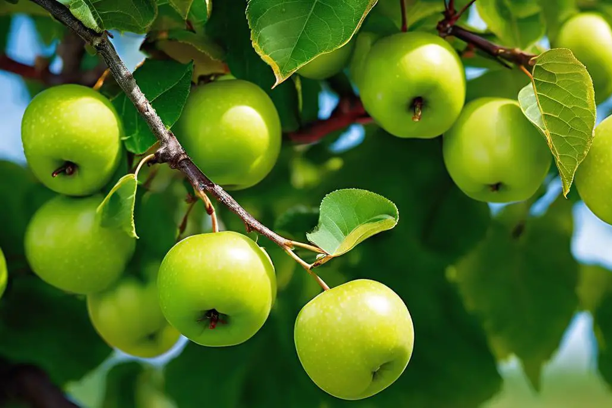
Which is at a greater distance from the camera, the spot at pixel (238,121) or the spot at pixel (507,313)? spot at pixel (507,313)
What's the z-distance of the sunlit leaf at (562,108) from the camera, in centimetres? 56.8
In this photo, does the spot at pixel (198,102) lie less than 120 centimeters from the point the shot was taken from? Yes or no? yes
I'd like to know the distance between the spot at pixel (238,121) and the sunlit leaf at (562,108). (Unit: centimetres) 17.7
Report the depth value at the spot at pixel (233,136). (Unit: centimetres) 58.2
